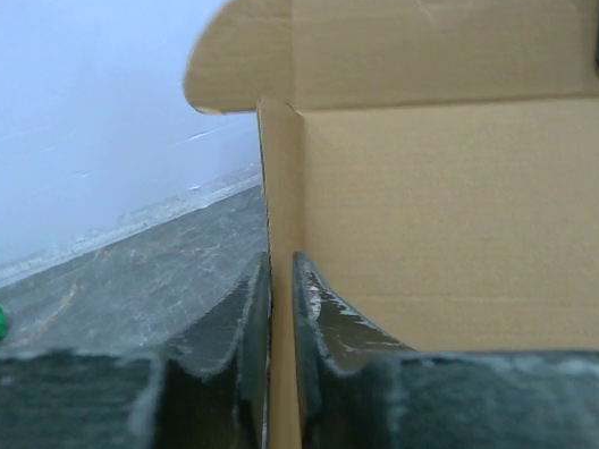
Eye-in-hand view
How far apart are the jaw tips and the cardboard near <450, 143>?
Around 9.6 centimetres
